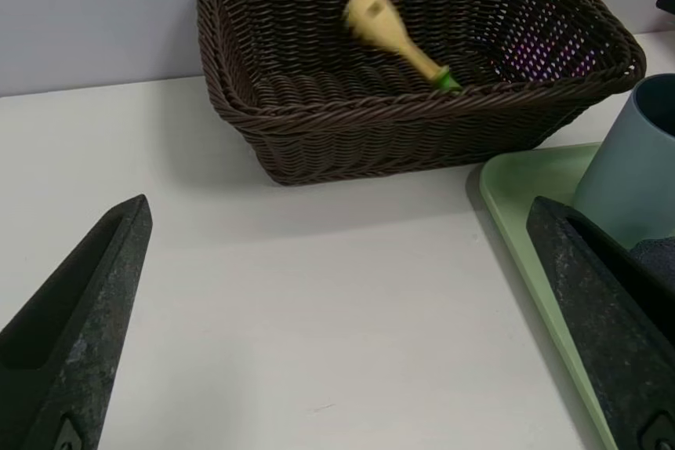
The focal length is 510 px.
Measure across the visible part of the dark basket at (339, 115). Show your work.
Actual size ≈ 29.5 cm
Opposite edges: (206, 79), (628, 33)
Apparent size = √((628 − 206)² + (79 − 33)²) = 424 px
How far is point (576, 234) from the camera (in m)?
0.10
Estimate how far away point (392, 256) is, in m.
0.36
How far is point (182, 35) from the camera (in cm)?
46.1
